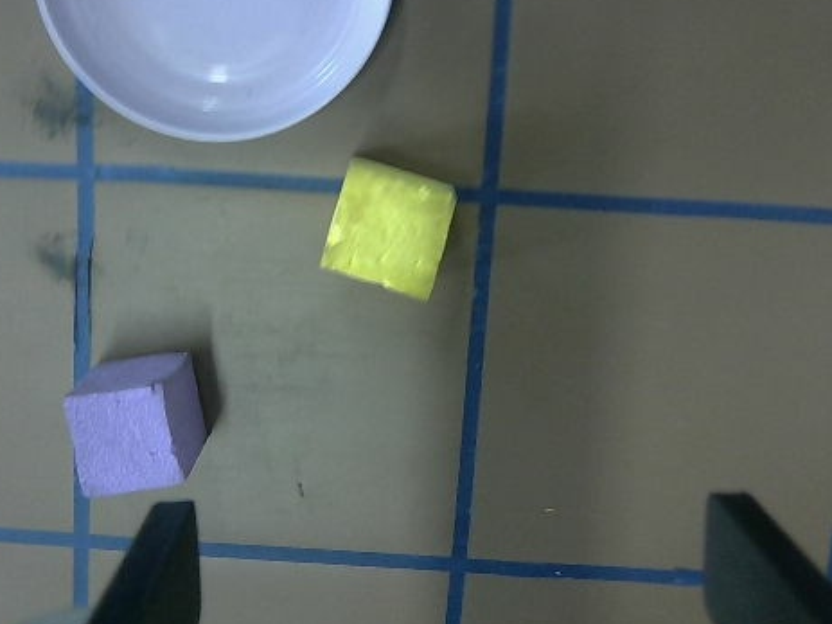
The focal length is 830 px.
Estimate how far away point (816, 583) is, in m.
0.115
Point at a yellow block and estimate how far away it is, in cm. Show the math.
Pixel: (389, 227)
Edge pixels: (334, 211), (444, 245)
Apparent size = √((444 − 334)² + (245 − 211)²) = 115 px
Real size ≈ 6.1 cm
Distance from the camera = focal length × real size / apparent size = 830 × 6.1 / 115 = 44.0 cm
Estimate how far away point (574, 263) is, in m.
0.498
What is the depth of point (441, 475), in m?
0.518
